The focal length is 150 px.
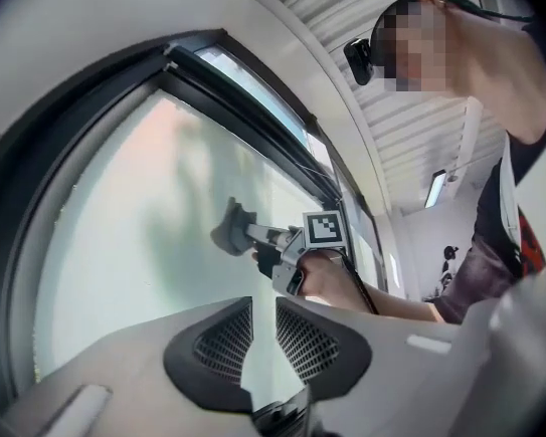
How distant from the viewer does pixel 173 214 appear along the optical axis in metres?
0.231

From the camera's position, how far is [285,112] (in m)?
0.978

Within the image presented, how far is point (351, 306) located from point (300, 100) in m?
1.443

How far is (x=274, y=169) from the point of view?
533mm

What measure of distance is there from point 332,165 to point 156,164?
3.177 feet

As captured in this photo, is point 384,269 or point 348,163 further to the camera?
point 384,269

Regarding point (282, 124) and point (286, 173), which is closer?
point (282, 124)

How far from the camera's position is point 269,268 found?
278 millimetres

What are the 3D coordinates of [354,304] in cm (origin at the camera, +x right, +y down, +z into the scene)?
(12.5, 12.9, 19.8)

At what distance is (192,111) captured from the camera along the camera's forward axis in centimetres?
32.6

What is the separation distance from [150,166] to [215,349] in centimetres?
29.6

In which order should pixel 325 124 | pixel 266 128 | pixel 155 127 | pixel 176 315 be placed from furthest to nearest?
pixel 325 124 > pixel 266 128 > pixel 155 127 > pixel 176 315

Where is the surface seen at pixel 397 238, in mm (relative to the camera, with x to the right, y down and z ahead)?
(2717, 415, 2818)

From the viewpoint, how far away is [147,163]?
21.3cm

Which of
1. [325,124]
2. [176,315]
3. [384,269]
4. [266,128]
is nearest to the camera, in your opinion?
[176,315]

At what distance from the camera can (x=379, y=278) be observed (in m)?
1.984

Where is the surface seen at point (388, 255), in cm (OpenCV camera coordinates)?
(229.9, 71.5, 259.9)

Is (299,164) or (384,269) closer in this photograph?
(299,164)

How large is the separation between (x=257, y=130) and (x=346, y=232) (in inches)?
23.99

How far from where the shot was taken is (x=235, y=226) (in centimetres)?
32.1

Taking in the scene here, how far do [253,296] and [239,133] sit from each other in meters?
0.448

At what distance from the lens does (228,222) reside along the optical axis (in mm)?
319

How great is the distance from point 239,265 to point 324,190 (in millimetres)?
530
